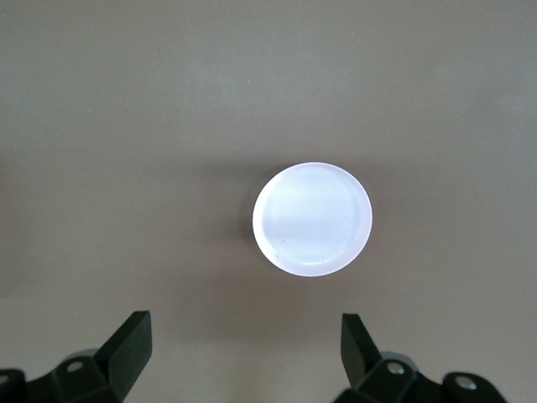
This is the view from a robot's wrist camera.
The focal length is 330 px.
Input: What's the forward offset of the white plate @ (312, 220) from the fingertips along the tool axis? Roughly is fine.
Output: That'd be 36 centimetres.
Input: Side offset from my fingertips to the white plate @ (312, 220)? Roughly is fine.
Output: It comes to 8 centimetres right.
